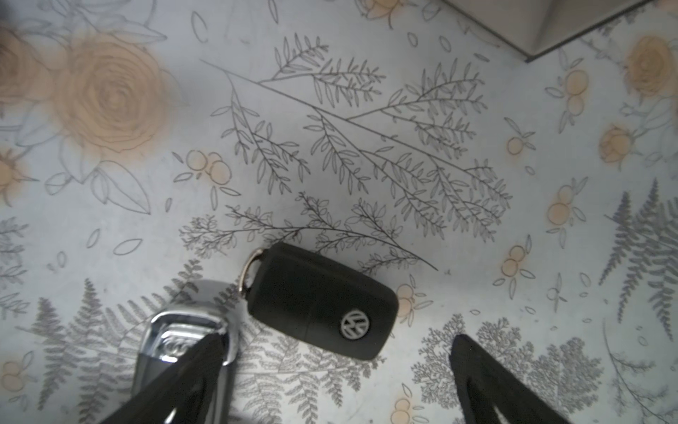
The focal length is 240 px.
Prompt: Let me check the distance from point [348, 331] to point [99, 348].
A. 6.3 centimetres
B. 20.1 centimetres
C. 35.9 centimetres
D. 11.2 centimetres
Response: D

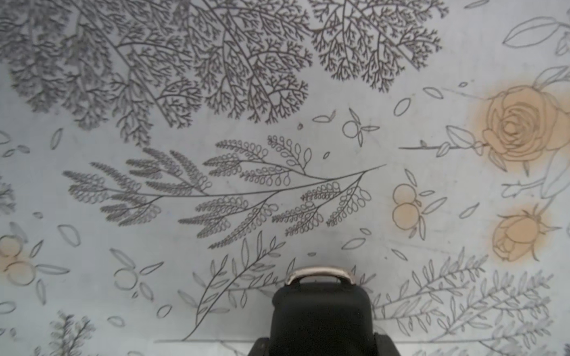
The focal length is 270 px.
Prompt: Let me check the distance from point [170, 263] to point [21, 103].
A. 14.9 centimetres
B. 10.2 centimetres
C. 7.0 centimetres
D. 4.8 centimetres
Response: C

